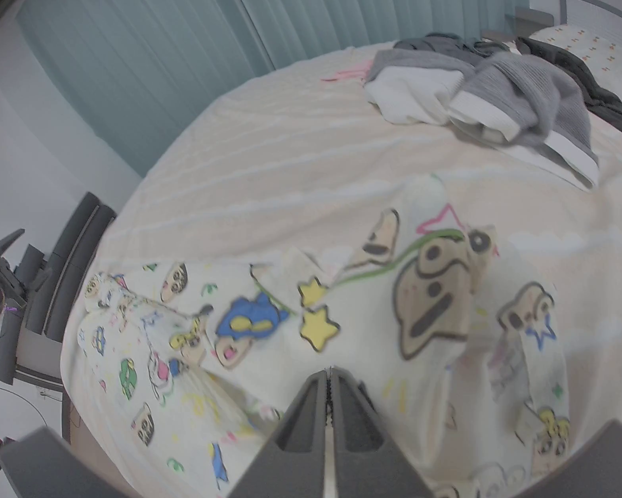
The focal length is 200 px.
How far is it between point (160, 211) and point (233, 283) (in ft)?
0.976

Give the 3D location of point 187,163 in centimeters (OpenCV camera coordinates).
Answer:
(-30.0, -21.1, 44.4)

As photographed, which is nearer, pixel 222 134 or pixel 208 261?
pixel 208 261

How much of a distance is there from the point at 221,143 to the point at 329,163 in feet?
1.078

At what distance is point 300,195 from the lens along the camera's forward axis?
203 mm

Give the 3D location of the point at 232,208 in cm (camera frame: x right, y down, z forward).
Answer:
(-9.6, -5.0, 24.2)

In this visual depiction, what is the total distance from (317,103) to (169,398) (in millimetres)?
483

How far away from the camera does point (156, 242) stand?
11.16 inches

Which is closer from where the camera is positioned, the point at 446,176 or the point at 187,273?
the point at 446,176

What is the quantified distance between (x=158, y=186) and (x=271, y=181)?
420 mm

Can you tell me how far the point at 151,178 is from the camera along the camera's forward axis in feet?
1.845

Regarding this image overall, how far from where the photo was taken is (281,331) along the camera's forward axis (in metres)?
0.113

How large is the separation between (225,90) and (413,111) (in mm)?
1508

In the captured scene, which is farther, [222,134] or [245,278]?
[222,134]

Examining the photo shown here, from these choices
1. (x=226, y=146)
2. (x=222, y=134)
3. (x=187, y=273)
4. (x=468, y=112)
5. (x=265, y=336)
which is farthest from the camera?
(x=222, y=134)

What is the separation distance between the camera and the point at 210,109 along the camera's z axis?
0.828 m

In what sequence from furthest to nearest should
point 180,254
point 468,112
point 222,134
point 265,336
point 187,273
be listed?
point 222,134, point 180,254, point 187,273, point 468,112, point 265,336

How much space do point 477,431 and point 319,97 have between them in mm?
520

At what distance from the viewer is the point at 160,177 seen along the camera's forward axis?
0.506 m

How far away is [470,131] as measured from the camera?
16.9 centimetres

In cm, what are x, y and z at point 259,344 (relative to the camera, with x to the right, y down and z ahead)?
(-3.2, 5.8, 11.6)

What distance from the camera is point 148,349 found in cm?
15.6

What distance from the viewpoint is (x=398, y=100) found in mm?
216
